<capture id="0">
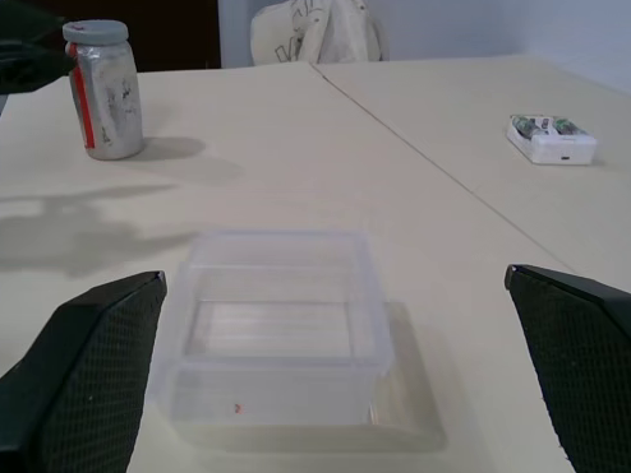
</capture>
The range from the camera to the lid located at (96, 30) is 39.7 centimeters.
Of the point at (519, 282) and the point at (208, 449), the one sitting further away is the point at (208, 449).
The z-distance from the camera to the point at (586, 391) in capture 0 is 7.8 centimeters.
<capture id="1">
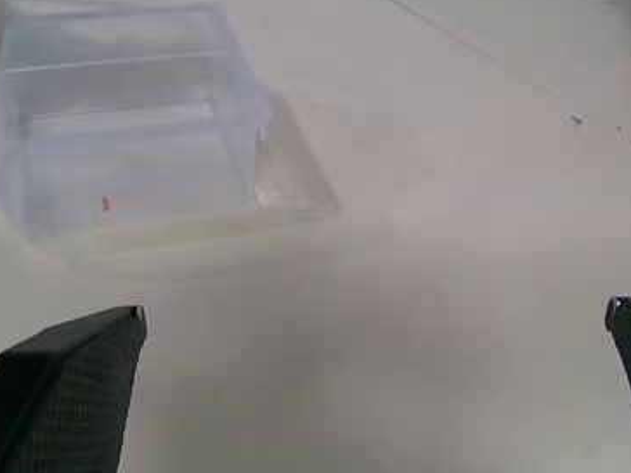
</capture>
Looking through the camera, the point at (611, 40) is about 44.0 centimeters away.
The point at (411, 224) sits 29.4 centimeters from the camera.
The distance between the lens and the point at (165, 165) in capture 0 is 45.9 centimeters.
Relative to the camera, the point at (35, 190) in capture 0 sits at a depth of 40.9 centimeters.
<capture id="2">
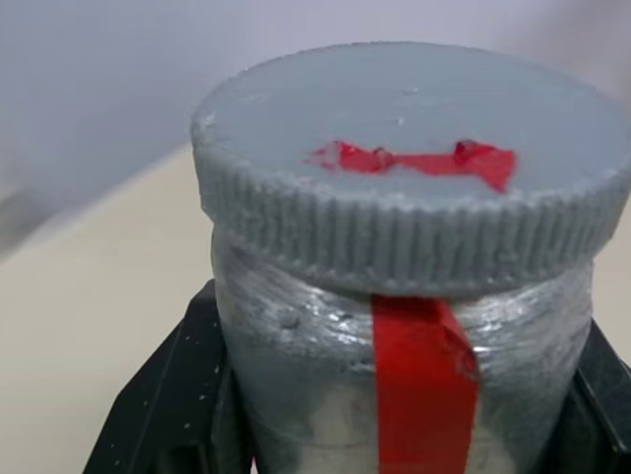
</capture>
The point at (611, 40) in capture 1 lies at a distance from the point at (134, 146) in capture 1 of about 31.2 centimeters.
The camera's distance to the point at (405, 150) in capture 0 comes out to 51.7 centimeters.
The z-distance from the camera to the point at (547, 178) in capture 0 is 48.0 centimeters.
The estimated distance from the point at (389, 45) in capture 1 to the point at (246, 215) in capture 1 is 17.4 centimeters.
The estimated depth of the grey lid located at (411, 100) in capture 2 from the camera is 6.5 centimeters.
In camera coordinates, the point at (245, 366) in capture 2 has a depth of 6.2 centimeters.
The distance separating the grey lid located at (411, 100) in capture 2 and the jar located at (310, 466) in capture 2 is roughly 4.6 centimeters.
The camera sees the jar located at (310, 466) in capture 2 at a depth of 6.3 centimeters.
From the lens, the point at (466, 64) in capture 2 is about 7.4 centimeters away.
